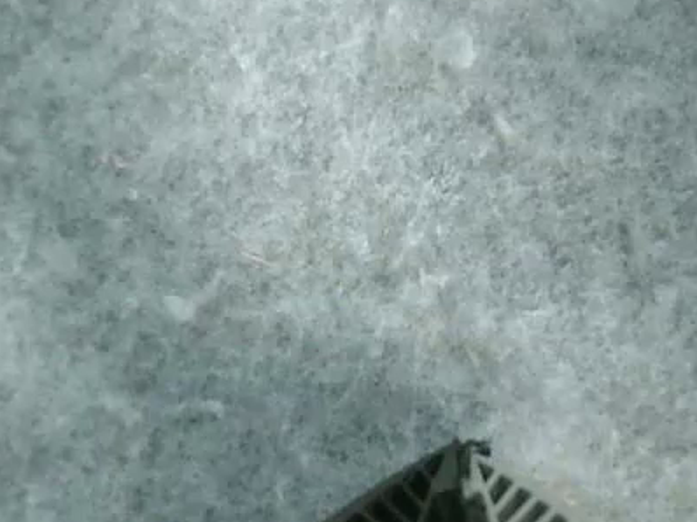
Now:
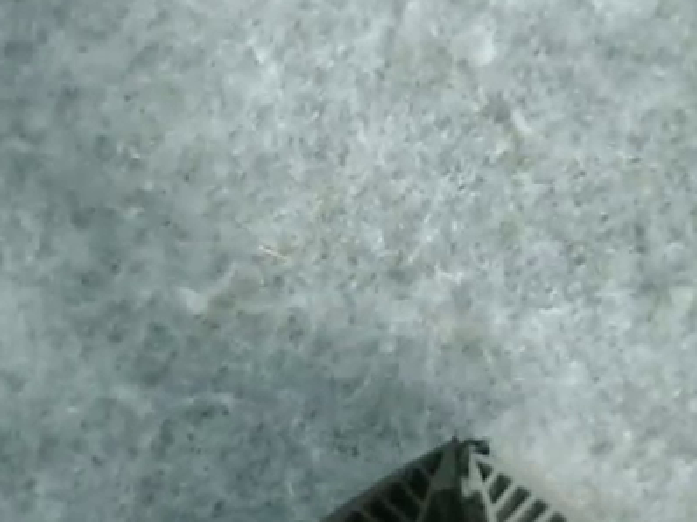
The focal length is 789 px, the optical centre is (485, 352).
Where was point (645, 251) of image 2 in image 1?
[629, 251]
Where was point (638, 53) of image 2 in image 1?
[619, 53]
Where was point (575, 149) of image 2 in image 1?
[558, 151]
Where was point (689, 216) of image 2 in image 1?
[672, 215]
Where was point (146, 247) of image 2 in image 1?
[132, 256]
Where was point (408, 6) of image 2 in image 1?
[390, 11]
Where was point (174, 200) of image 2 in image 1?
[159, 208]
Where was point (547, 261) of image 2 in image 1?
[532, 263]
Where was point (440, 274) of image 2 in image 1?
[425, 277]
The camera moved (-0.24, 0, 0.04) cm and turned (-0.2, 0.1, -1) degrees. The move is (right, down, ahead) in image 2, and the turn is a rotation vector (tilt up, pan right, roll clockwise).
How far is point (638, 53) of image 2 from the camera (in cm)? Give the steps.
In image 1: (619, 53)
Lens distortion: small
Corrected for the turn = (619, 53) rotated by (0.2, -0.1, 1) degrees = (623, 52)
Parallax in x = 623 - 638 = -15 px
Pixels from centre = 623 - 485 = 138 px
Depth = (focal length * move right - pixels from centre * move ahead) / parallax = (789 * (-0.24) - 138 * 0.04) / (-15) = (-189.36 - 5.52) / (-15) = -194.88 / (-15) = 13.0 cm
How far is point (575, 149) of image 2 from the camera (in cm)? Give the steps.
In image 1: (558, 151)
Lens distortion: small
Corrected for the turn = (558, 151) rotated by (0.2, -0.1, 1) degrees = (560, 149)
Parallax in x = 560 - 575 = -15 px
Pixels from centre = 560 - 485 = 75 px
Depth = (focal length * move right - pixels from centre * move ahead) / parallax = (789 * (-0.24) - 75 * 0.04) / (-15) = (-189.36 - 3) / (-15) = -192.36 / (-15) = 12.8 cm
